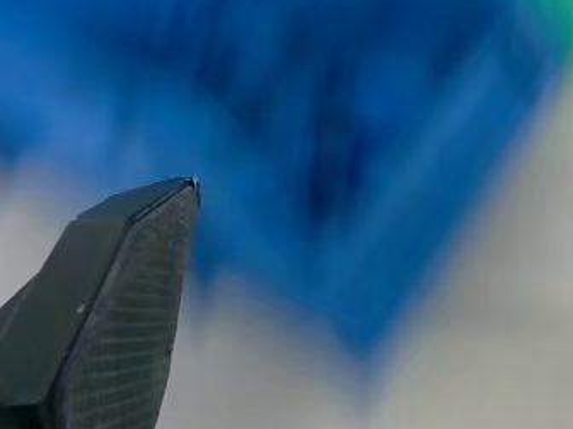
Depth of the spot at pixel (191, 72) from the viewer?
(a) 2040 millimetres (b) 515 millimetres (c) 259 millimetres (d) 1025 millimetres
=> c
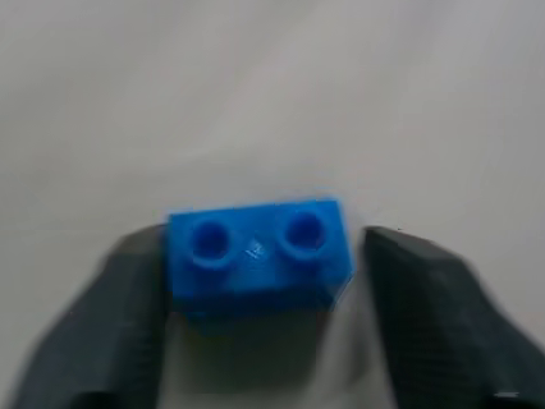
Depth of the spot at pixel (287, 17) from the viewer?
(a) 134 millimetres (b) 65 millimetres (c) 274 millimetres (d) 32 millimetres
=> a
